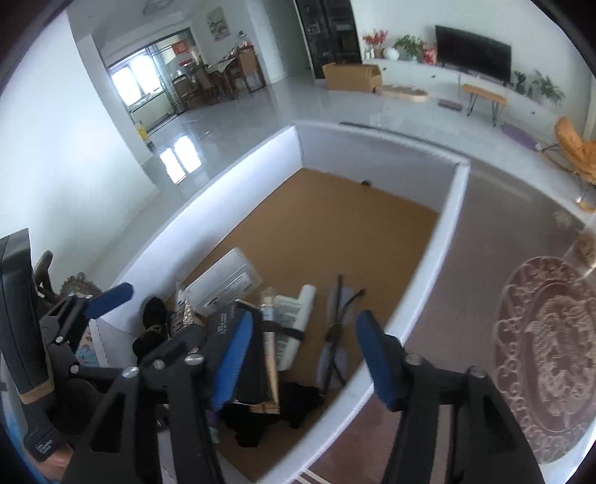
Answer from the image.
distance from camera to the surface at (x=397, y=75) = 1.907 metres
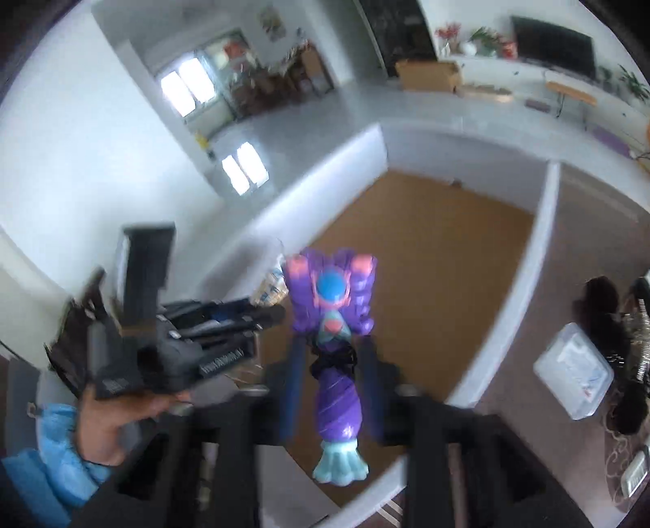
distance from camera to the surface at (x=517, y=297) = 0.138 metres
